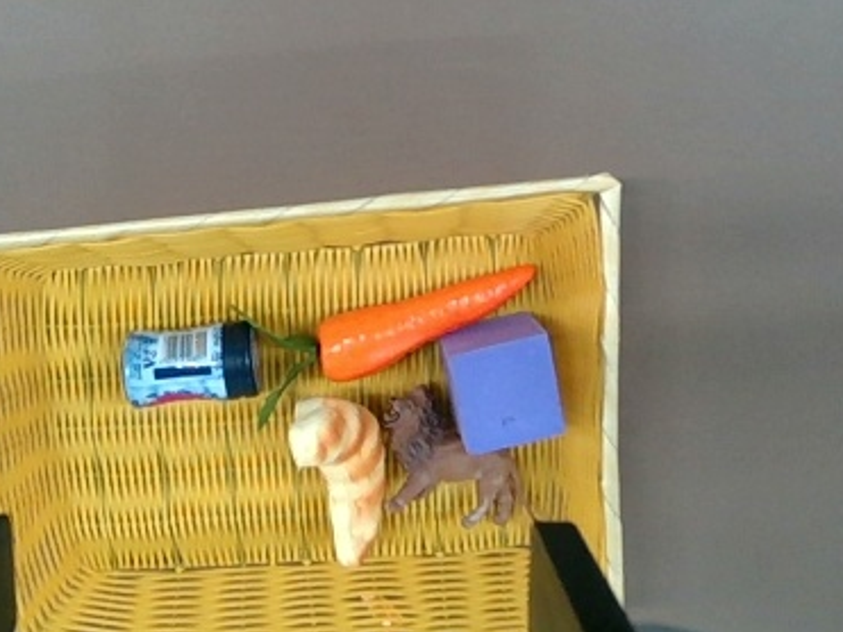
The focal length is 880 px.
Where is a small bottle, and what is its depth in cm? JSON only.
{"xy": [210, 362], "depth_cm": 52.1}
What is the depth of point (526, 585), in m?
0.550
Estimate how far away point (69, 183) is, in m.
0.551
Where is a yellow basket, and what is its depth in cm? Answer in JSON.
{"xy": [176, 546], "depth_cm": 59.1}
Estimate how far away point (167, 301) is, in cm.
56.0
